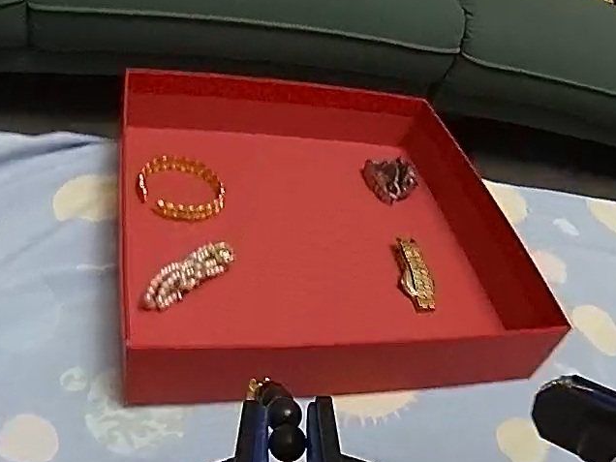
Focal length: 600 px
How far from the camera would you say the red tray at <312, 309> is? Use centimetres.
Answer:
34.5 cm or so.
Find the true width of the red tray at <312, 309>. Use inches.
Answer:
About 9.7 in, judging by the image.
